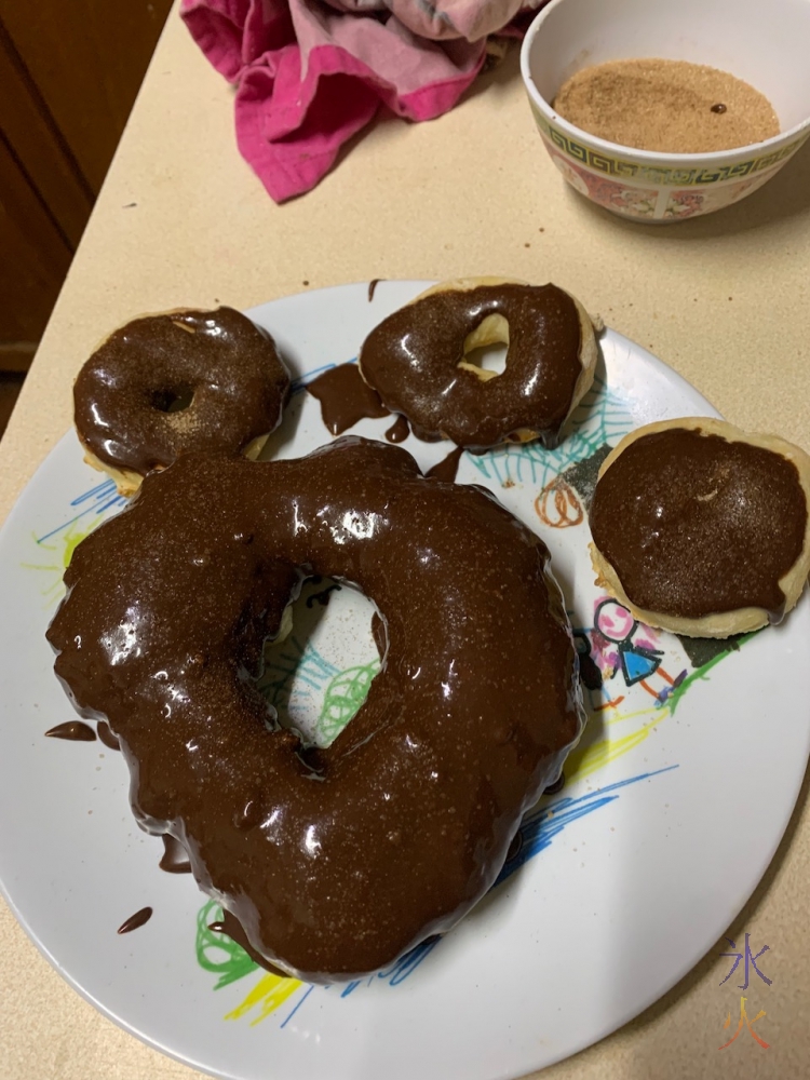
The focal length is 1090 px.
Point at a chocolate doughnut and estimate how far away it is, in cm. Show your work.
Location: (403, 744)
Edges: (165, 472), (476, 900)
Span in pixels = sqrt((476 - 165)^2 + (900 - 472)^2) = 529 px
Physical span ≈ 16.0 cm
Depth = focal length * physical span / span in pixels = 1090 * 16.0 / 529 = 33.0 cm
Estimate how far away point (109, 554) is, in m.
0.348
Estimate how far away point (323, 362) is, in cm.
42.0
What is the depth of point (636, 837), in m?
0.342
